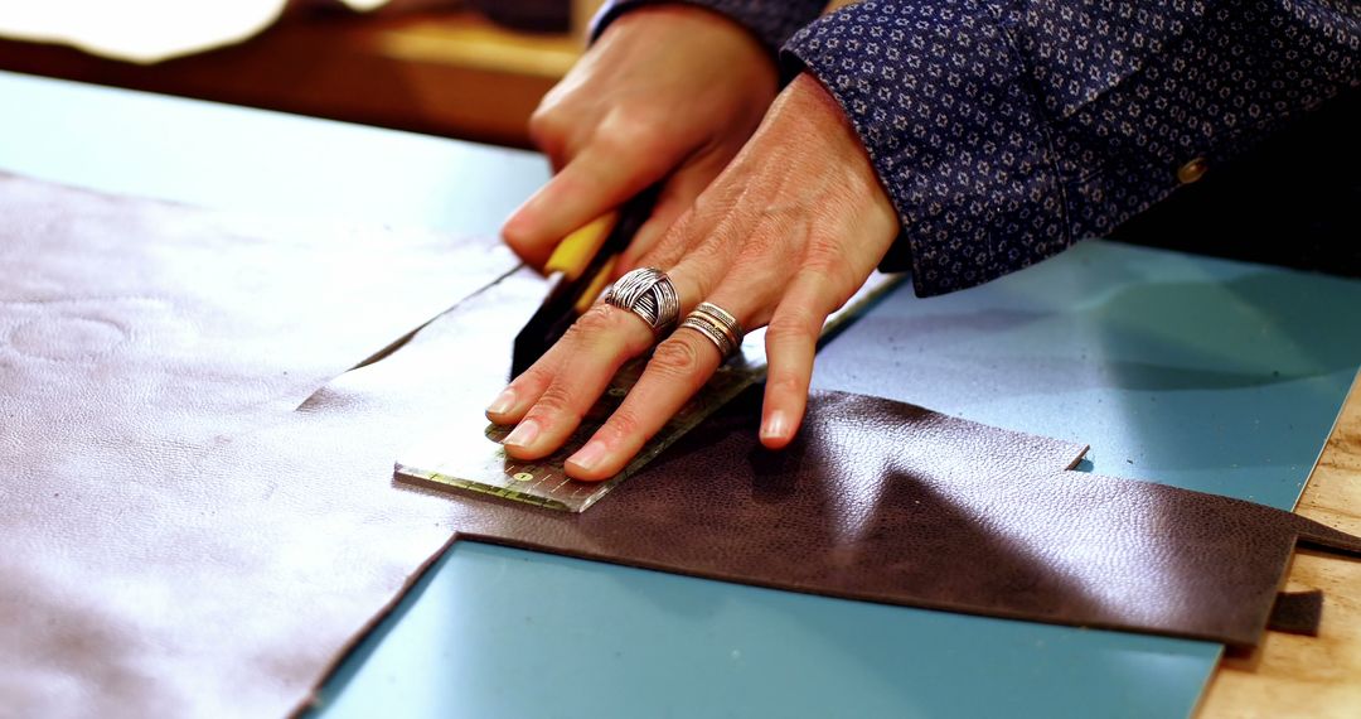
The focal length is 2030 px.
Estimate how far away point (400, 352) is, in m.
0.900
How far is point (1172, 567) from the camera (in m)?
0.738
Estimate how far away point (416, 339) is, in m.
0.914
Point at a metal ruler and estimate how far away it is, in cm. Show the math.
Position in the image: (547, 477)
Endpoints: (405, 481), (899, 280)
Span in the image = sqrt((899 - 405)**2 + (481 - 280)**2) = 533 px
True span ~ 21.0 cm
Depth = focal length * true span / span in the image = 2030 * 21.0 / 533 = 80.0 cm
